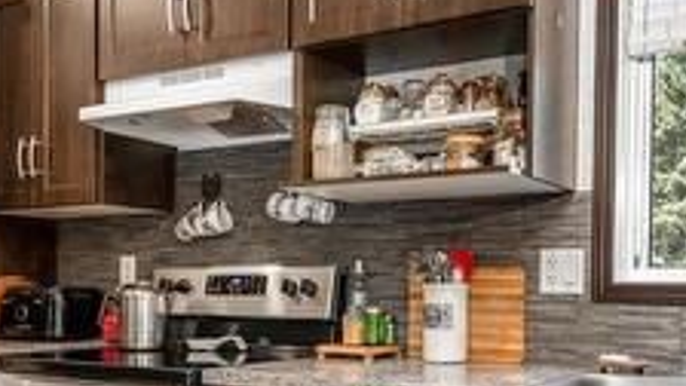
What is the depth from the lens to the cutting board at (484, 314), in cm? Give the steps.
Opposite edges: (405, 314), (527, 314)
Physical size parallel to the image plane: about 34.2 cm
Size in the image = 527 - 405 = 122 px
Focal length: about 790 px
Distance from the camera = focal length * physical size / size in the image = 790 * 34.2 / 122 = 221.5 cm
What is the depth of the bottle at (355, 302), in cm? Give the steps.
Opposite edges: (357, 259), (353, 345)
Physical size parallel to the image plane: about 25.4 cm
Size in the image = sqrt((357 - 353)^2 + (345 - 259)^2) = 86 px
Distance from the camera = focal length * physical size / size in the image = 790 * 25.4 / 86 = 233.3 cm
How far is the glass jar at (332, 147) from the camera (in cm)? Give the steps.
Opposite edges: (331, 104), (333, 179)
Physical size parallel to the image plane: about 21.3 cm
Size in the image = sqrt((333 - 331)^2 + (179 - 104)^2) = 75 px
Distance from the camera = focal length * physical size / size in the image = 790 * 21.3 / 75 = 224.4 cm
